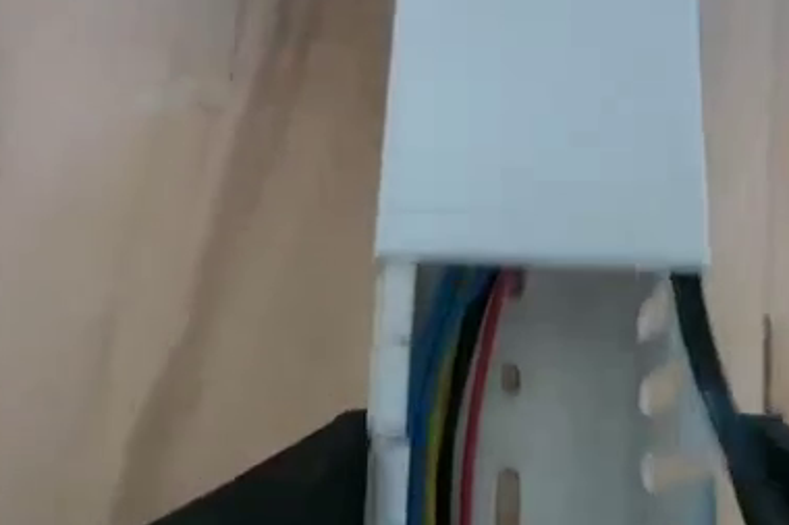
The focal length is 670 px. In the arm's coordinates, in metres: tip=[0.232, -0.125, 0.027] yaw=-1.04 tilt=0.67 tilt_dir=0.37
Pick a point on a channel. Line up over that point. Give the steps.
Channel: pixel (528, 509)
Spot straight below the gripper: (508, 464)
Gap right in the picture ~ 0.004 m
Gap up in the picture ~ -0.008 m
Picture right, in the arm's axes = (cos(yaw), sin(yaw)) = (cos(-1.04), sin(-1.04)) = (0.506, -0.862)
Picture up, in the arm's axes = (-sin(yaw), cos(yaw)) = (0.862, 0.506)
Move = gap right * picture right + gap up * picture up = 0.004 * (0.506, -0.862) + (-0.008) * (0.862, 0.506) = (-0.005, -0.007) m
New position = tip + move = (0.232, -0.125) + (-0.005, -0.007) = (0.227, -0.132) m
Distance to move = sqrt((-0.005)**2 + (-0.007)**2) = 0.009 m
Lined up already (within 0.02 m)? 0.009 < 0.02, so yes
